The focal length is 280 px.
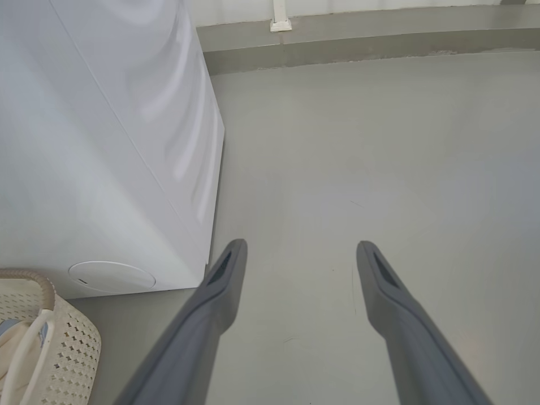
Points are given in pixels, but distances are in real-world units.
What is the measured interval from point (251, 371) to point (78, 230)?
0.865ft

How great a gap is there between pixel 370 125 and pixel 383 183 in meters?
0.195

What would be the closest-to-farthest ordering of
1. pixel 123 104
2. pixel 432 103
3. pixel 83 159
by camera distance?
pixel 83 159 → pixel 123 104 → pixel 432 103

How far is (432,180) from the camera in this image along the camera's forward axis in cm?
52.2

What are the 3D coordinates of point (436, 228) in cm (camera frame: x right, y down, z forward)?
(28.2, 4.5, 45.4)

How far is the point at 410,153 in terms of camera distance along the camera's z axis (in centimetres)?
57.9

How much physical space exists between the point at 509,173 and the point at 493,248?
195 mm

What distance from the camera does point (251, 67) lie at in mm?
894

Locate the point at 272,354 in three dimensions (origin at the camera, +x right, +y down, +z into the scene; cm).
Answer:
(0.3, 20.2, 37.2)

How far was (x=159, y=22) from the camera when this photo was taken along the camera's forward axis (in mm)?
357

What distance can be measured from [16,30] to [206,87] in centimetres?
41.1

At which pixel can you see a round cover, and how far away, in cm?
(111, 277), 38.6 cm

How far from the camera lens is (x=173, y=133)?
0.372 m

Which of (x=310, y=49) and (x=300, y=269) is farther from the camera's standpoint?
(x=310, y=49)

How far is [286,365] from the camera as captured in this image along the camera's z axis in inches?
14.18

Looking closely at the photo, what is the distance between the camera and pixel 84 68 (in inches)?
8.48

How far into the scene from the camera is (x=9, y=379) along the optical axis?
0.253 metres

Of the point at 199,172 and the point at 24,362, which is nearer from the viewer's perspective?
the point at 24,362
